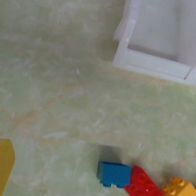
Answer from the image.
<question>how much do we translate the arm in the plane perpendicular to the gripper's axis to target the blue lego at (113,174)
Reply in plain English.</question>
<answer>Move the gripper 3 millimeters right and 128 millimeters down.</answer>
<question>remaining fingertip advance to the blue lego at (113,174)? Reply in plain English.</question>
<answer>The blue lego at (113,174) is 67 millimeters ahead.</answer>
